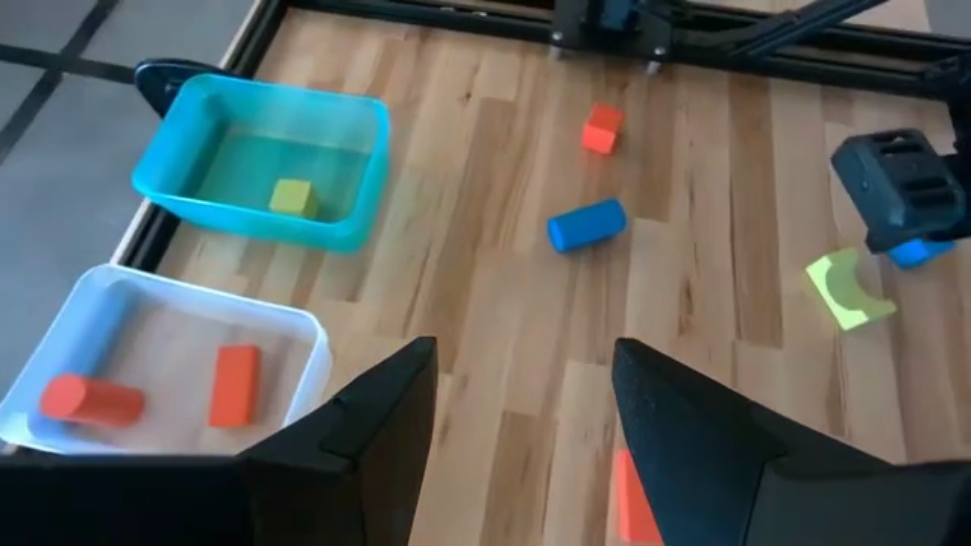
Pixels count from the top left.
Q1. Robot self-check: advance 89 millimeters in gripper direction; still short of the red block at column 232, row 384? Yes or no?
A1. Yes.

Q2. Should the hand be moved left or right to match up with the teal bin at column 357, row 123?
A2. left

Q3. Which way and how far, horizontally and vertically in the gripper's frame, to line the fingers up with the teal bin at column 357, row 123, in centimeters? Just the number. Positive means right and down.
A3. (-13.1, -3.5)

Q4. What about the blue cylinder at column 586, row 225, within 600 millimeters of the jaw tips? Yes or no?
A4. Yes.

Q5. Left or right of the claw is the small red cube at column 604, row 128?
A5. right

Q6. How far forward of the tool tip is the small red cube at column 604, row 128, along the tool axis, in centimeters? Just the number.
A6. 37.7

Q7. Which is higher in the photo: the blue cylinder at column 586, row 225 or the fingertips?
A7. The blue cylinder at column 586, row 225.

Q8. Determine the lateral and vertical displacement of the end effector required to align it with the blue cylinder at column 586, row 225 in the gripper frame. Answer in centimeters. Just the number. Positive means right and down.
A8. (7.1, 4.5)

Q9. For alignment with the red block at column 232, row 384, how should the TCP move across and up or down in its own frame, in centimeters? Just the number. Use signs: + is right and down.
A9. (-20.4, 14.6)

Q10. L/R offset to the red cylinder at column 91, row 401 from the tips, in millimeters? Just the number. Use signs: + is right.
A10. -280

